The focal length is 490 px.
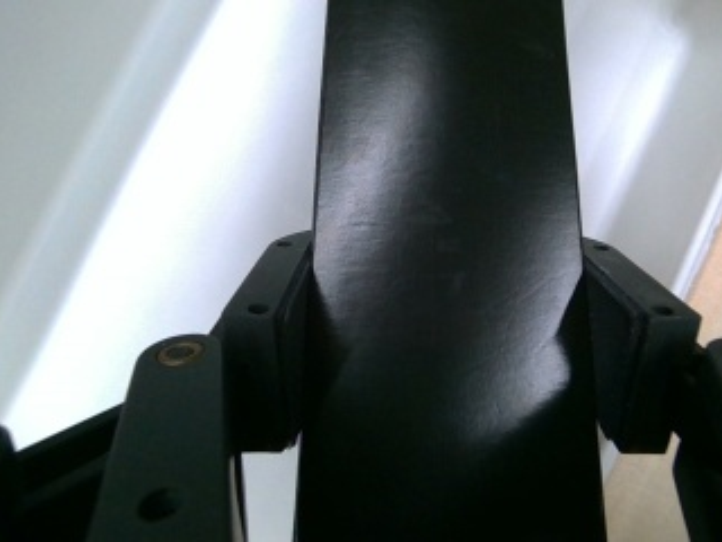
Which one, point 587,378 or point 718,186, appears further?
point 718,186

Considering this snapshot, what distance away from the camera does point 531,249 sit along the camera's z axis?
0.300 feet

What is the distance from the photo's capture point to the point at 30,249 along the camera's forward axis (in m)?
0.188

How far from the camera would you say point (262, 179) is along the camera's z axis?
17.4 cm

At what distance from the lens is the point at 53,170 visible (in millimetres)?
183

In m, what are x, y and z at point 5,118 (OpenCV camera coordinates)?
(-0.111, -0.048, 0.163)

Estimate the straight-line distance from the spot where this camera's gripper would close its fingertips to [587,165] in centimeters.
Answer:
7.6

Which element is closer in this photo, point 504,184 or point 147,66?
point 504,184

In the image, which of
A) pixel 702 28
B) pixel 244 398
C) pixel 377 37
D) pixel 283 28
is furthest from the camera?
pixel 283 28

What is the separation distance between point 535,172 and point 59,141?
166 millimetres

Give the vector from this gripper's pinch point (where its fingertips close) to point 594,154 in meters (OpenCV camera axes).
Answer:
(0.055, -0.039, 0.041)

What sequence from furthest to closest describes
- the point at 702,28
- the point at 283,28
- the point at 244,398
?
the point at 283,28
the point at 702,28
the point at 244,398

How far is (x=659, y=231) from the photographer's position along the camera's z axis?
0.429 ft

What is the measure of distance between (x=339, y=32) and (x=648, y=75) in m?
0.108

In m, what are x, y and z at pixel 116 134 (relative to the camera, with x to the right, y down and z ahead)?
(-0.089, -0.050, 0.188)

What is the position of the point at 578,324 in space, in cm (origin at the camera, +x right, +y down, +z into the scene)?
(4.1, 1.0, 8.8)

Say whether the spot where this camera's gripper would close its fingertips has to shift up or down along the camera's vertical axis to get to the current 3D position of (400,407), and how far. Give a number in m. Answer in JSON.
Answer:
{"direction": "down", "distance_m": 0.022}

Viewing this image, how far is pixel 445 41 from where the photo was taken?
0.104 m

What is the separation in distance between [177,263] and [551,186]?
13.2cm

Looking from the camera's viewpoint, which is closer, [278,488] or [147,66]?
[278,488]

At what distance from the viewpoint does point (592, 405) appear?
0.085 meters

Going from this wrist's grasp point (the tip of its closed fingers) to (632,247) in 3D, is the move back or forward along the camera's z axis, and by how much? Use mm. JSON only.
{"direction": "forward", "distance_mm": 28}

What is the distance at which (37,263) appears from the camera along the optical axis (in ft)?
0.618

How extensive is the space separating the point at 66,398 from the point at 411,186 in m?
0.153

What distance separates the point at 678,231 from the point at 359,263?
9.1cm

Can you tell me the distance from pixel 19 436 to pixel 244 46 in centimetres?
16.0

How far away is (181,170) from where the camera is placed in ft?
0.595
